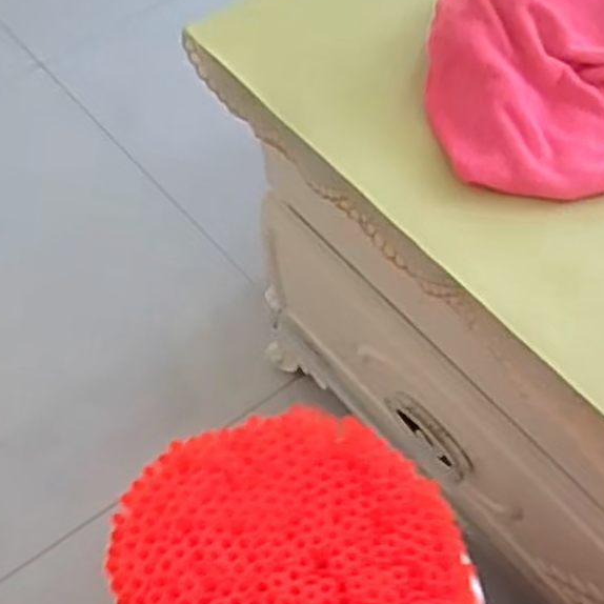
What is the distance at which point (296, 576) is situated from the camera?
413mm

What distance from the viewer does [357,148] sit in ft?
2.183

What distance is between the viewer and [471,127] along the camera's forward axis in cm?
63.9

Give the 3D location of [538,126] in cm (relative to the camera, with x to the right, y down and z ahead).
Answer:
(17.3, -12.3, 63.3)

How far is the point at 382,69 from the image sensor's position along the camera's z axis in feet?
2.348

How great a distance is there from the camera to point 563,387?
532mm

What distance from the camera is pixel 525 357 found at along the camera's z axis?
0.557 meters

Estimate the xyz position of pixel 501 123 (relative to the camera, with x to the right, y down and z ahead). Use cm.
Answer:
(14.7, -12.5, 63.4)

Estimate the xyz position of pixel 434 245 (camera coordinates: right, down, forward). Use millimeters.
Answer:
(93, -36, 594)

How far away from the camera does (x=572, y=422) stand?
0.546 meters

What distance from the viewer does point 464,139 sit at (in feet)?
2.092

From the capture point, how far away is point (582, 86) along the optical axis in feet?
2.155

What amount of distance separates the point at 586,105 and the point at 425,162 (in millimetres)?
129
